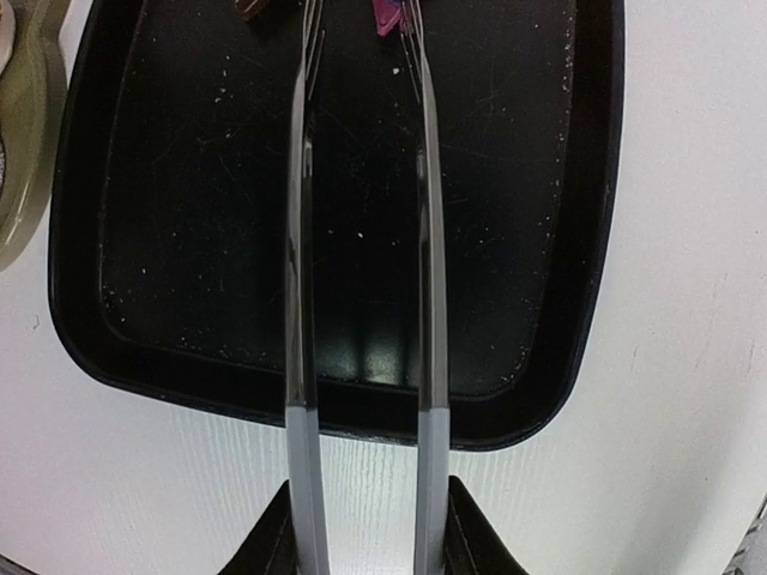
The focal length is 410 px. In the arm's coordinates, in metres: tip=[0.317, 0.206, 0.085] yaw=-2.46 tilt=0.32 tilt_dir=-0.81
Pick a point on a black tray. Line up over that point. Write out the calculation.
Black tray: pixel (169, 216)
Going straight down, the gripper lands at: (377, 377)
Gap right in the image ≈ -0.093 m
Gap up in the image ≈ 0.074 m
Image right, in the arm's axes = (cos(yaw), sin(yaw)) = (cos(-2.46), sin(-2.46)) = (-0.777, -0.630)
Image up, in the arm's axes = (-sin(yaw), cos(yaw)) = (0.630, -0.777)
Move = gap right × image right + gap up × image up = -0.093 × (-0.777, -0.630) + 0.074 × (0.630, -0.777) = (0.119, 0.001) m
New position = tip + move = (0.317, 0.206) + (0.119, 0.001) = (0.436, 0.207) m
Length of the move = √(0.119² + 0.001²) = 0.119 m
Lined up before the move (within 0.02 m)? 0.119 ≥ 0.02, so no
